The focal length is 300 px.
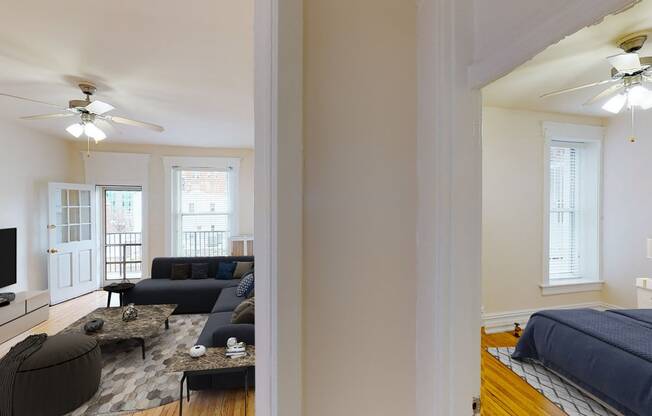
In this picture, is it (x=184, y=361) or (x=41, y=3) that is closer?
(x=41, y=3)

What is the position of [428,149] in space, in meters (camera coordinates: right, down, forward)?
(0.26, -0.15, 0.76)

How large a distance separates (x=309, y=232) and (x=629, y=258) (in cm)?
456

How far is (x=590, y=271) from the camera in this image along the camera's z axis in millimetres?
3791

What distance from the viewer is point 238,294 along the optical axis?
3738 mm

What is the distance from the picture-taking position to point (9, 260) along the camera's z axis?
3.64m

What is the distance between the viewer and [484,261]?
340cm

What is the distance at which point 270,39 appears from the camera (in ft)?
2.31

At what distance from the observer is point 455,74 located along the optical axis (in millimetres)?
713

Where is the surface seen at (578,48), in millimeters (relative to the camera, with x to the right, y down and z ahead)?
(1793, -1133, 2102)

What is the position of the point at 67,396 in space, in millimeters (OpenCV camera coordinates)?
(-1819, 1326, 2082)

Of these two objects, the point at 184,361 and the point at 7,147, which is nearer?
the point at 184,361

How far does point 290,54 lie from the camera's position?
2.24ft

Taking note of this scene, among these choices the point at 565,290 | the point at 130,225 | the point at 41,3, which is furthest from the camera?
the point at 130,225

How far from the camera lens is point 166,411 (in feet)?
7.09

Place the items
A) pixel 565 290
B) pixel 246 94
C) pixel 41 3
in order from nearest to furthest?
pixel 41 3
pixel 246 94
pixel 565 290

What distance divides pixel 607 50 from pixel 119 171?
255 inches

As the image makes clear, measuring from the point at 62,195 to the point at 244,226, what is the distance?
2.81 m

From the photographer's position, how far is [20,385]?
6.40 ft

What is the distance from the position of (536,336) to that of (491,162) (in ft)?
5.97

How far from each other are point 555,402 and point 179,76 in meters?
3.94

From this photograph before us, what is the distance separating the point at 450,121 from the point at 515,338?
11.5 ft

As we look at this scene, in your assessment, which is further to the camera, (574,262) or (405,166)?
(574,262)
